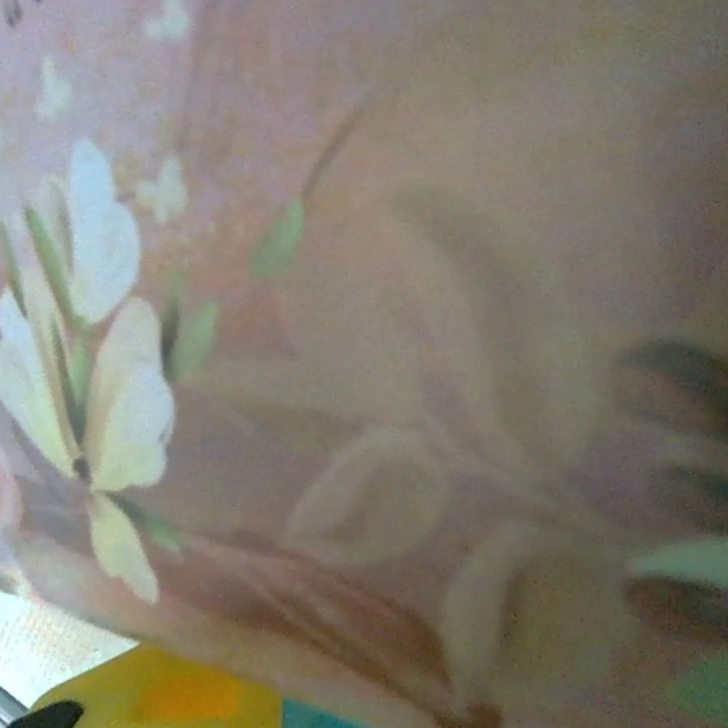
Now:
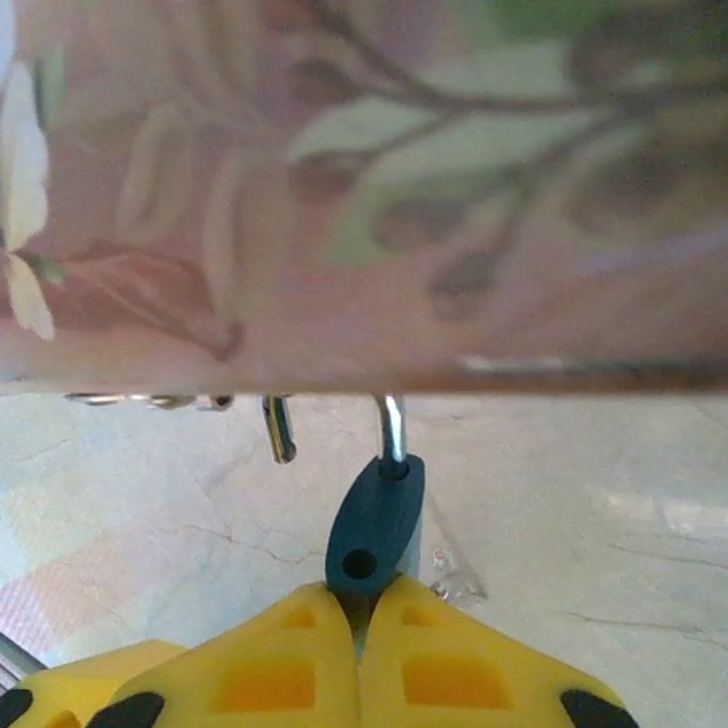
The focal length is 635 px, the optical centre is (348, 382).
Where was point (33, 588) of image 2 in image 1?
[31, 644]
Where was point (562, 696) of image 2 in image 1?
out of view
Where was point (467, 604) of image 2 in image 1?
out of view
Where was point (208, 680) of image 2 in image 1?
out of view
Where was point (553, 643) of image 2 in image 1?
out of view
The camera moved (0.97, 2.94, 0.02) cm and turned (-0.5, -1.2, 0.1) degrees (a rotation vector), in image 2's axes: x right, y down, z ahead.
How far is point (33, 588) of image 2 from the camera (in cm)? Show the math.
Same point in image 1: (31, 644)
Lens distortion: small
Without the rotation = (31, 644) rotated by (0.5, 1.2, -0.1) degrees = (49, 635)
Shift in y = 635 - 588 = 47 px
Pixels from centre = 635 - 382 = 253 px
Depth = (focal length * move down - pixels from centre * move ahead) / shift = (635 * 2.94 - 253 * 0.02) / 47 = (1866.9 - 5.06) / 47 = 1861.84 / 47 = 39.6 cm
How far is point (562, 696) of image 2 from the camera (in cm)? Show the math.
Same point in image 1: out of view, so can't triangulate
Depth: about 6.3 cm
